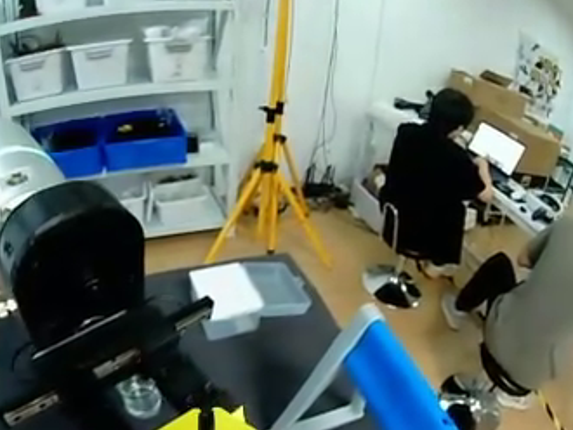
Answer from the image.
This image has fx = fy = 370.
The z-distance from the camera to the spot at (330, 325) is 70.3 centimetres.
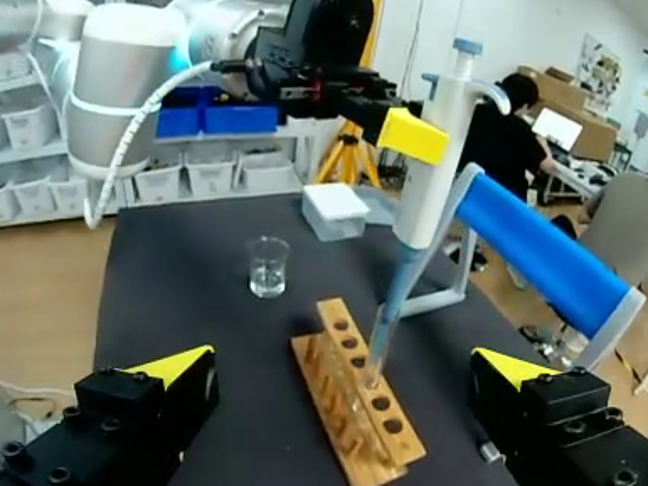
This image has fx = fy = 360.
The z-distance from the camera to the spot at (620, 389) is 124.2 centimetres.
